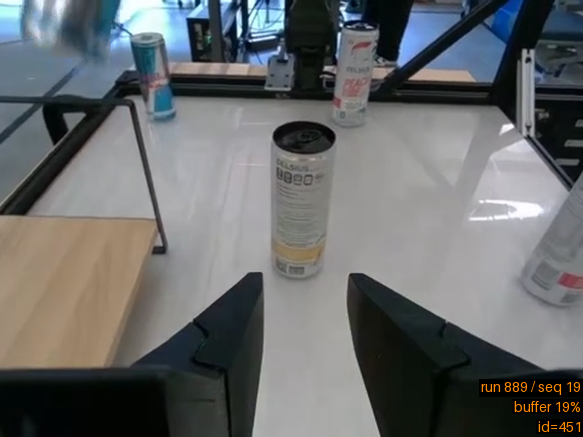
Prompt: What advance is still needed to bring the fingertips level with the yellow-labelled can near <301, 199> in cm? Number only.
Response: 23.6

